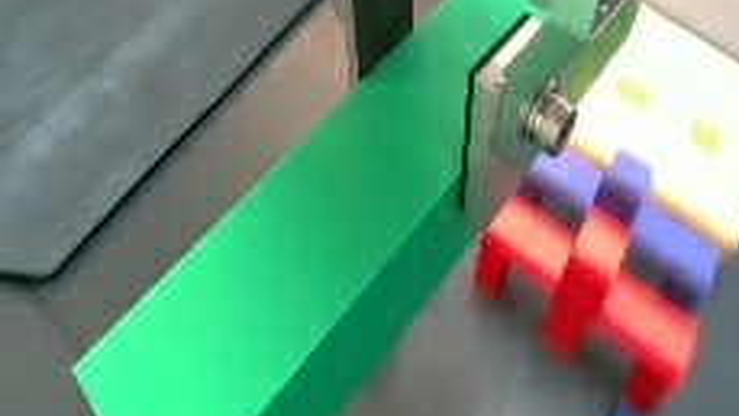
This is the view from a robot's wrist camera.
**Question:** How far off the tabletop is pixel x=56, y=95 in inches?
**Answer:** 2.7

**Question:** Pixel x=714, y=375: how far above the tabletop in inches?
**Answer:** 0.0

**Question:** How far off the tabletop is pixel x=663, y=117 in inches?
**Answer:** 2.1

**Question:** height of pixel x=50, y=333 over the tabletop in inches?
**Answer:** 0.8

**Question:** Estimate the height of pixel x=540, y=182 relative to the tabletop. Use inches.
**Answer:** 2.4

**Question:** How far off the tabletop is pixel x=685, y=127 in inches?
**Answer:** 2.1

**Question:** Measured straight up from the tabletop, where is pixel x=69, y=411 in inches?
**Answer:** 1.1

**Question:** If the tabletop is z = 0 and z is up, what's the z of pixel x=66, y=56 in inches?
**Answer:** 3.1

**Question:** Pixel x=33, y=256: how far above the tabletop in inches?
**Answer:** 0.8

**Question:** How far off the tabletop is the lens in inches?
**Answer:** 15.1

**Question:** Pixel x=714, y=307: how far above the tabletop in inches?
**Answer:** 0.0

